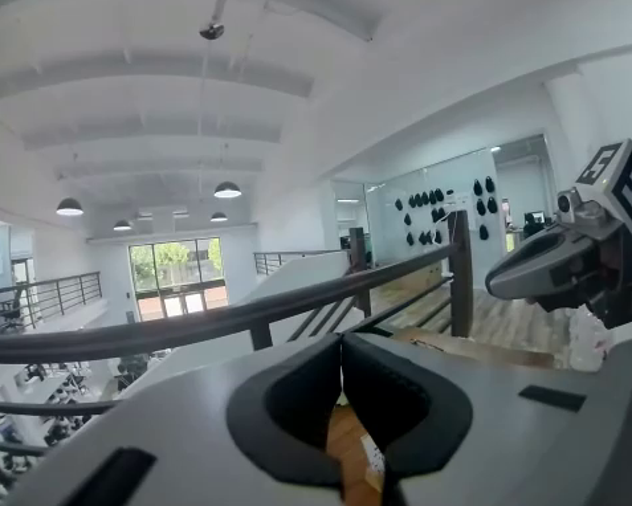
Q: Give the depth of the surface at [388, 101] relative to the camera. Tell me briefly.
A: About 1.67 m from the camera.
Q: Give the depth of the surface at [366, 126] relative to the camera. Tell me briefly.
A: About 2.01 m from the camera.
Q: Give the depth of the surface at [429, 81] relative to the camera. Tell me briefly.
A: About 1.24 m from the camera.
